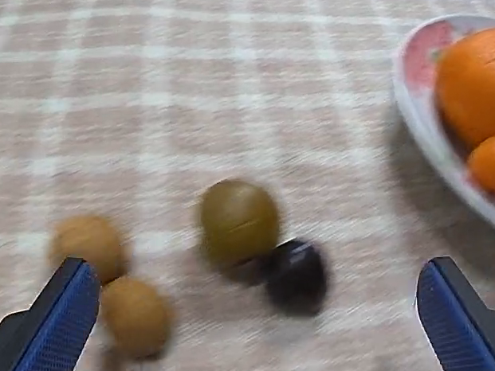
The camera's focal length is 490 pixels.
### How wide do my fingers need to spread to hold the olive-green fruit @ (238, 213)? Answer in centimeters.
About 2.7 cm.

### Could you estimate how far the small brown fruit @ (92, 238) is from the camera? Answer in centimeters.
About 15.7 cm.

